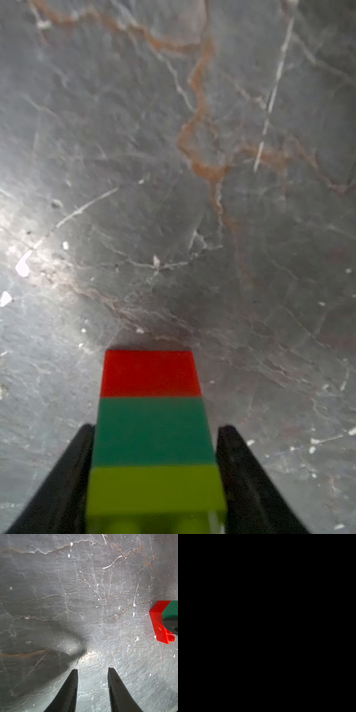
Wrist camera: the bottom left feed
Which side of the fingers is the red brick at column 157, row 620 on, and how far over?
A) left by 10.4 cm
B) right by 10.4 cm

B

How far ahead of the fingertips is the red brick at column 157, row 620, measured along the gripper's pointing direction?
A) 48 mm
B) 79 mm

B

